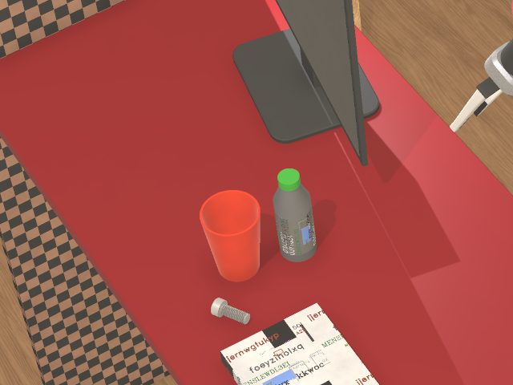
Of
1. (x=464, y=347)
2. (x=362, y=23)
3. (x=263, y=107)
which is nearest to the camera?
(x=464, y=347)

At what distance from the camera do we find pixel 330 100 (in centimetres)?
317.1

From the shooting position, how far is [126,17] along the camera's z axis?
347.2 centimetres

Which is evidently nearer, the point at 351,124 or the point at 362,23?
the point at 351,124

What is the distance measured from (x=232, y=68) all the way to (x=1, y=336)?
43.79 inches

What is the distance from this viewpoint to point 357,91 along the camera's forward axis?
2989mm

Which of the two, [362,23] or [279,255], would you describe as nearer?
[279,255]

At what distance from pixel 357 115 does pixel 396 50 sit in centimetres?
166.8

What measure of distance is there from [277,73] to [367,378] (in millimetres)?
599

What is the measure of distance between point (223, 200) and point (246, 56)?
1.239 ft

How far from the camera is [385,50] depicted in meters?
4.680

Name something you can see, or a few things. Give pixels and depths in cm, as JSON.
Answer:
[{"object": "cup", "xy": [233, 233], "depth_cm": 310.7}, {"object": "monitor", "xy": [309, 74], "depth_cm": 331.6}]

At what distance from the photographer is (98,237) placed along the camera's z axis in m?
3.176

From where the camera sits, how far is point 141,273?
3.123m

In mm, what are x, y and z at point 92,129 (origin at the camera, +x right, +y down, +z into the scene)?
(-244, -94, 3319)

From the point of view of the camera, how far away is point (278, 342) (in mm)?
2989

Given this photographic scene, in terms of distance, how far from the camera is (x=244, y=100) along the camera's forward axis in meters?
3.326

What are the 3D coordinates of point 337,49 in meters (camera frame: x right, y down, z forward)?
(0.110, -0.193, 3.008)
